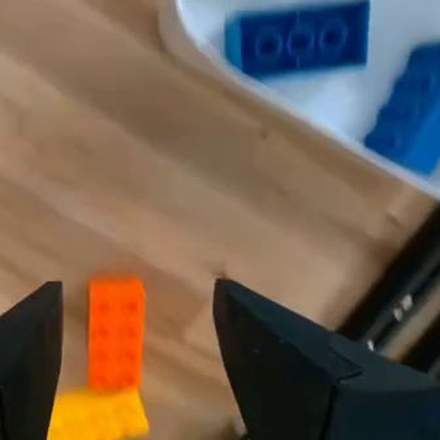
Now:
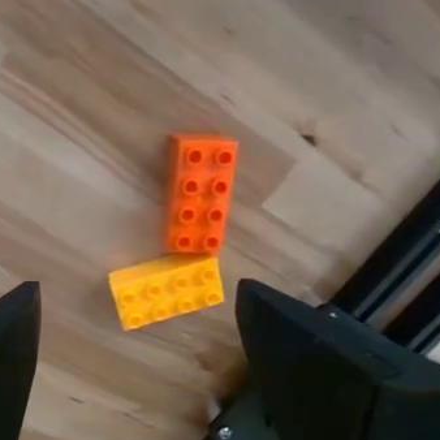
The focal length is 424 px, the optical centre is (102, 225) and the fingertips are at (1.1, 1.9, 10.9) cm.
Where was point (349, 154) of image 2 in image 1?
[261, 288]
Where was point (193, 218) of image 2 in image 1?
[109, 358]
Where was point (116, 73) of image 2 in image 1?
[34, 231]
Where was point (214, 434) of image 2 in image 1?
out of view
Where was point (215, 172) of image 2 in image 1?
[125, 319]
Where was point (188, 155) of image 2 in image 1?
[99, 305]
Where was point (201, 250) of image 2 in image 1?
[119, 387]
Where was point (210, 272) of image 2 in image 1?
[131, 406]
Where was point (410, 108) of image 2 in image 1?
[315, 247]
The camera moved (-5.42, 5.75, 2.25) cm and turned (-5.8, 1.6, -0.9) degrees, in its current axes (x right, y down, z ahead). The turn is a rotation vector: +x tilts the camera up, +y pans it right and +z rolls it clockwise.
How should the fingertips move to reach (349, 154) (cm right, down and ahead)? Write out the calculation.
Same point in image 1: (261, 288)
Lens distortion: small
Corrected for the turn = (261, 288) rotated by (5.8, -1.6, 0.9) degrees = (245, 247)
Disparity in x = 245 − 349 = -104 px
Pixels from centre = 245 − 102 = 143 px
Depth = (focal length × move right − pixels from centre × move ahead) / disparity = (424 × (-5.42) − 143 × 2.25) / (-104) = (-2298.08 − 321.75) / (-104) = -2619.83 / (-104) = 25.2 cm
Right of the camera ≈ 14.9 cm
Down from the camera ≈ -4.3 cm
Offset = (right, down, depth) − fingertips = (14.9, -4.3, 25.2) − (1.1, 1.9, 10.9) = (13.8, -6.2, 14.3) cm
Between the fingers? no
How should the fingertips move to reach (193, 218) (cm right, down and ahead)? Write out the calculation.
Same point in image 1: (109, 358)
Lens distortion: small
Corrected for the turn = (109, 358) rotated by (5.8, -1.6, 0.9) degrees = (95, 312)
Disparity in x = 95 − 193 = -98 px
Pixels from centre = 95 − 102 = -7 px
Depth = (focal length × move right − pixels from centre × move ahead) / disparity = (424 × (-5.42) − (-7) × 2.25) / (-98) = (-2298.08 − (-15.75)) / (-98) = -2282.33 / (-98) = 23.3 cm
Right of the camera = (x − centre x) × depth / focal length = (193 − 102) × 23.3 / 424 = 5.0 cm
Down from the camera = (y − centre y) × depth / focal length = (218 − 225) × 23.3 / 424 = -0.4 cm
Offset = (right, down, depth) − fingertips = (5.0, -0.4, 23.3) − (1.1, 1.9, 10.9) = (3.9, -2.3, 12.4) cm
Between the fingers? no
